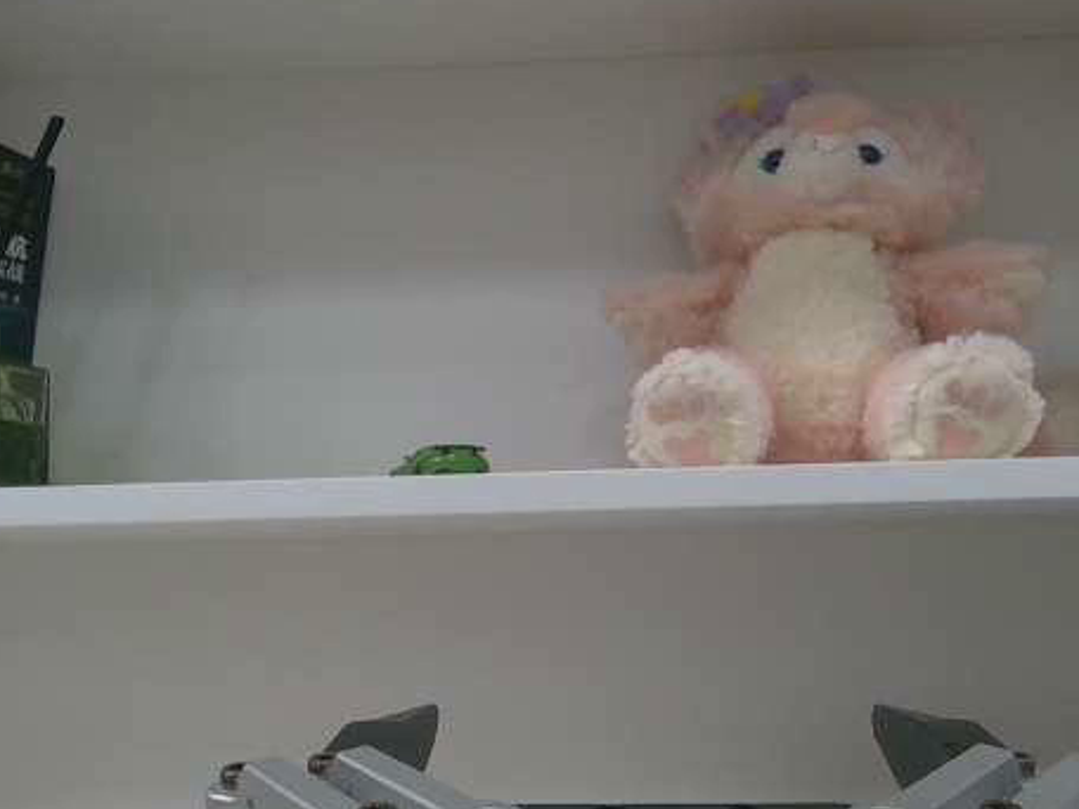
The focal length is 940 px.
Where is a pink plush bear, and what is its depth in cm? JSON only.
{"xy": [829, 337], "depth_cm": 50.7}
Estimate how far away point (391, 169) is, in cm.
67.1
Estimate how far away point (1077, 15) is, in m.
0.632
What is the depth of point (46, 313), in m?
0.680
